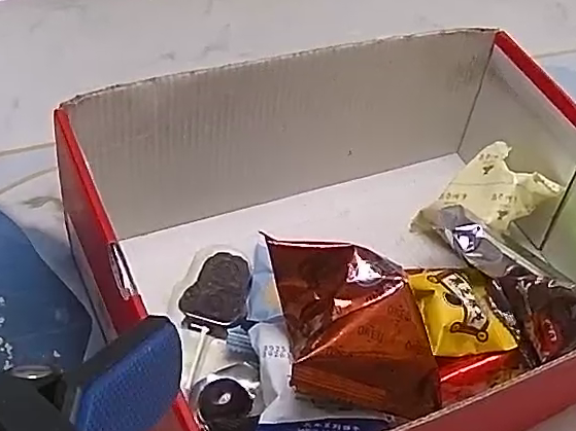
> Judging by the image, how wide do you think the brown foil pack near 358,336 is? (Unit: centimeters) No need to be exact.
~6 centimetres
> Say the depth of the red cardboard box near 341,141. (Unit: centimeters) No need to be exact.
~48 centimetres
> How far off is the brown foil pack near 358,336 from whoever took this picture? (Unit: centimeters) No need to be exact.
~31 centimetres
